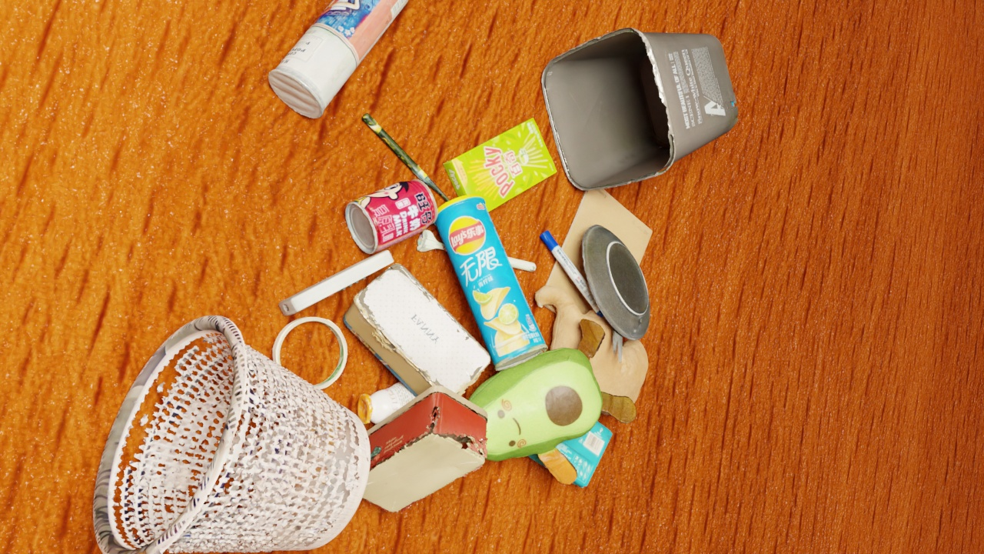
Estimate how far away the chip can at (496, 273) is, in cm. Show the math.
Edge pixels: (453, 199), (523, 362)
Real span across the view ≈ 21.8 cm
Span in the image = sqrt((523 - 453)^2 + (362 - 199)^2) = 177 px
Focal length ≈ 710 px
Distance from the camera = focal length * real span / span in the image = 710 * 21.8 / 177 = 87.4 cm
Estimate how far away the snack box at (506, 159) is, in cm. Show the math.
Edge pixels: (456, 192), (546, 146)
Real span across the view ≈ 13.9 cm
Span in the image = sqrt((546 - 456)^2 + (192 - 146)^2) = 101 px
Distance from the camera = focal length * real span / span in the image = 710 * 13.9 / 101 = 97.7 cm
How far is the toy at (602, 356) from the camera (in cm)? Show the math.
Edge pixels: (535, 292), (636, 414)
Real span across the view ≈ 22.6 cm
Span in the image = sqrt((636 - 535)^2 + (414 - 292)^2) = 158 px
Distance from the camera = focal length * real span / span in the image = 710 * 22.6 / 158 = 101.6 cm
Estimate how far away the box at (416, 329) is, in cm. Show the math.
Edge pixels: (363, 288), (464, 392)
Real span across the view ≈ 17.1 cm
Span in the image = sqrt((464 - 363)^2 + (392 - 288)^2) = 145 px
Distance from the camera = focal length * real span / span in the image = 710 * 17.1 / 145 = 83.7 cm
